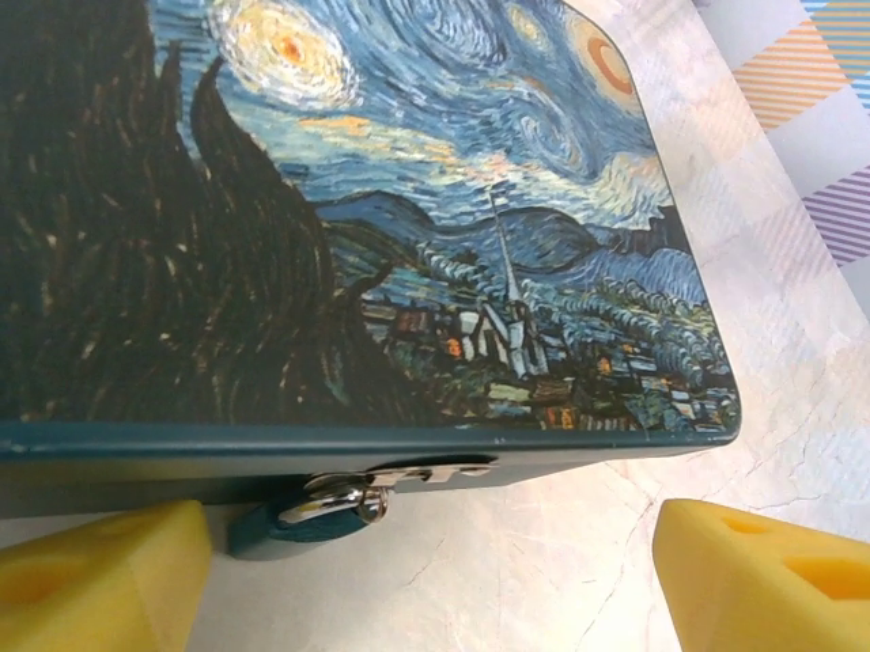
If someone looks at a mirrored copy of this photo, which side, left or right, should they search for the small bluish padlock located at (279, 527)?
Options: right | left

right

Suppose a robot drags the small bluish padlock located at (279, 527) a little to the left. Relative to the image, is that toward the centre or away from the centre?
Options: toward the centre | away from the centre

away from the centre

